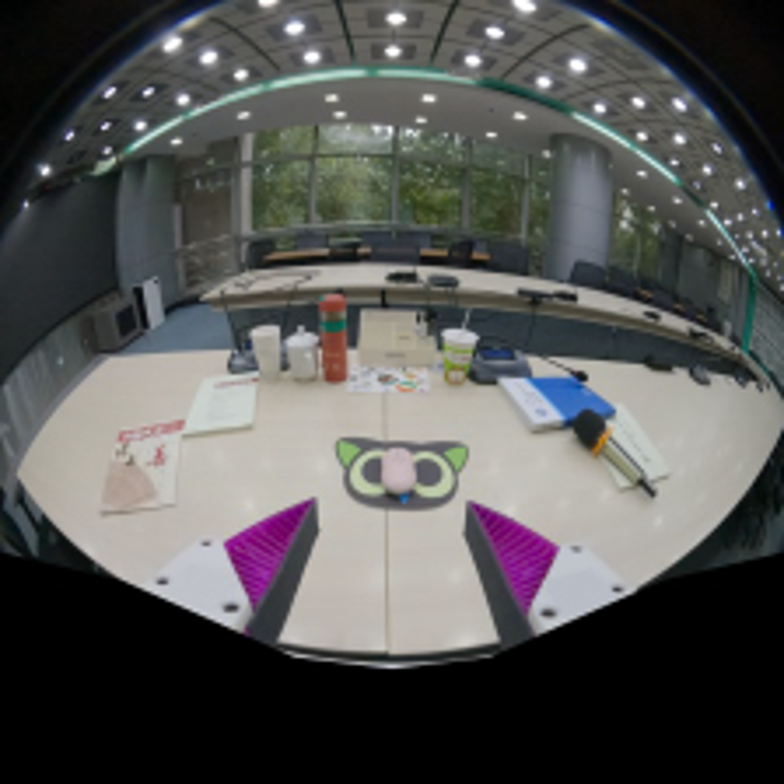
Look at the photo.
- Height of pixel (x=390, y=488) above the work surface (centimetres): 2.2
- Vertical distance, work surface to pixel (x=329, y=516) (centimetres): 0.0
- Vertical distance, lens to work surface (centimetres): 40.4
